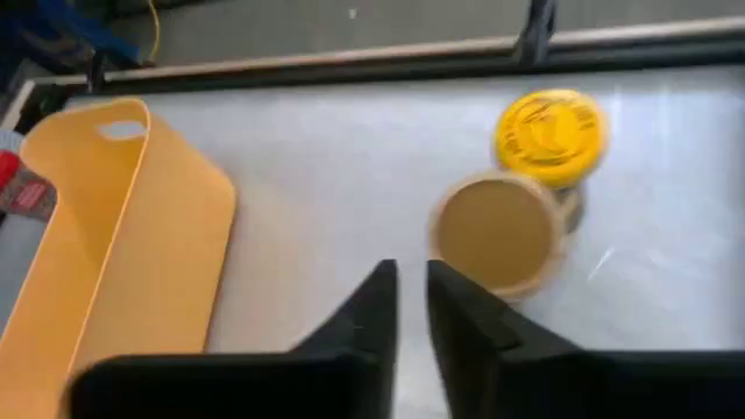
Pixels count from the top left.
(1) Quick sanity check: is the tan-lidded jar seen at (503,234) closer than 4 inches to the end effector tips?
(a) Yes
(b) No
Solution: (a) Yes
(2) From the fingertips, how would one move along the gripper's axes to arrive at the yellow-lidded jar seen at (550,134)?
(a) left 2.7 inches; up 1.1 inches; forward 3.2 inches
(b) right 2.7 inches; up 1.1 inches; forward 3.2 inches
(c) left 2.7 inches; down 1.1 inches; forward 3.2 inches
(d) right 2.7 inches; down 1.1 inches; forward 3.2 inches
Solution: (b) right 2.7 inches; up 1.1 inches; forward 3.2 inches
